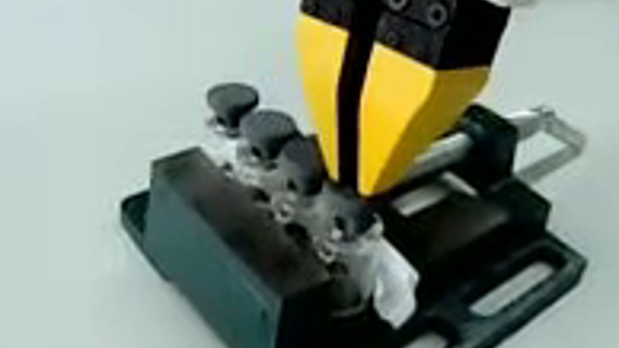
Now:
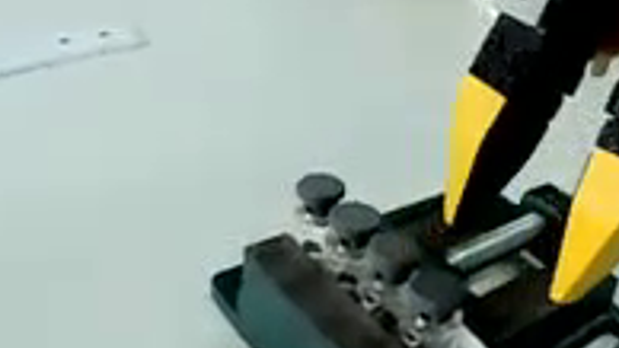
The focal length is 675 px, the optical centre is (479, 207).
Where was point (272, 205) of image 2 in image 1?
[186, 121]
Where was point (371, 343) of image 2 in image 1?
[283, 259]
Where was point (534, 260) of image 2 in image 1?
[460, 182]
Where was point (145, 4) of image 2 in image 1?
out of view
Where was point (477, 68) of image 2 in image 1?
moved
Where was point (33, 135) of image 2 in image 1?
out of view
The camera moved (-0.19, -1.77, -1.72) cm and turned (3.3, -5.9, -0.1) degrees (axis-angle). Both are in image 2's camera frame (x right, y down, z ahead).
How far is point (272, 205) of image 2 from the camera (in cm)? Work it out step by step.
In image 1: (186, 121)
Lens distortion: too large to triangulate
Depth by eye ≈ 33.6 cm
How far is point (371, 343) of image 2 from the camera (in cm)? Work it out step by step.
In image 1: (283, 259)
Lens distortion: small
With the camera's turn undone = (283, 259) rotated by (-3.3, 5.9, 0.1) degrees = (355, 296)
Disparity in y = 296 − 343 = -47 px
Pixels from centre = 296 − 207 = 89 px
Depth = (focal length × move down − pixels from centre × move ahead) / disparity = (675 × (-1.77) − 89 × (-1.72)) / (-47) = (-1194.75 − (-153.08)) / (-47) = -1041.67 / (-47) = 22.2 cm
